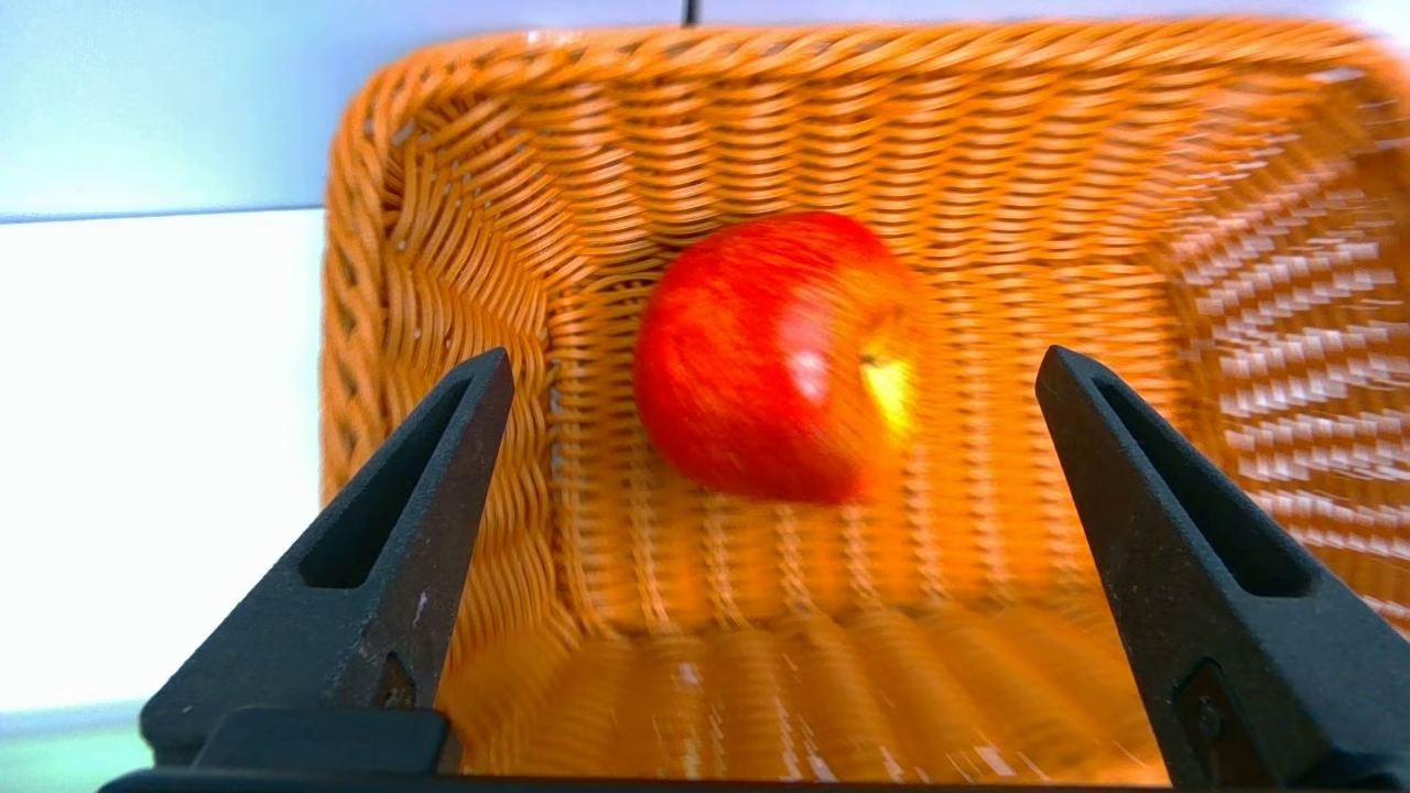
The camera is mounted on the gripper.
> If I'm looking through this camera, how far away is the apple at column 776, row 359?
A. 16.7 centimeters
B. 26.5 centimeters
A.
> open gripper how much for the apple at column 776, row 359?
A. 2.2 centimeters
B. 1.2 centimeters
C. 7.6 centimeters
D. 4.1 centimeters
C.
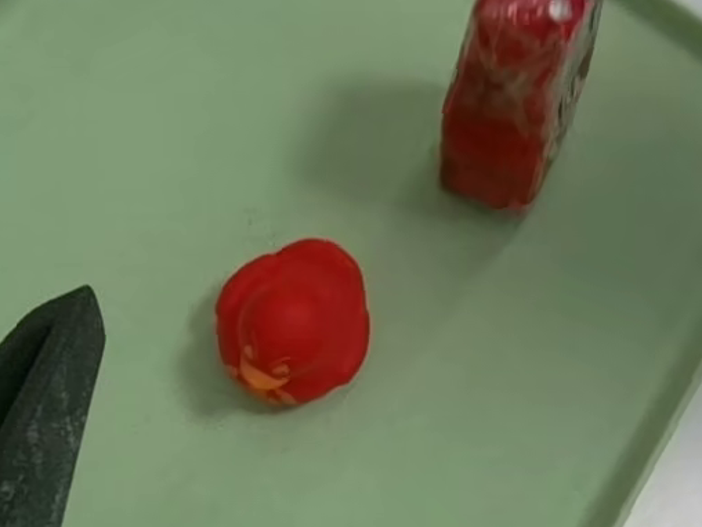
> If I'm looking through this camera, how far away is the duck at column 290, row 322?
A. 51.0 centimeters
B. 24.1 centimeters
B.
> open gripper how much for the duck at column 290, row 322?
A. 2.8 centimeters
B. 4.5 centimeters
B.
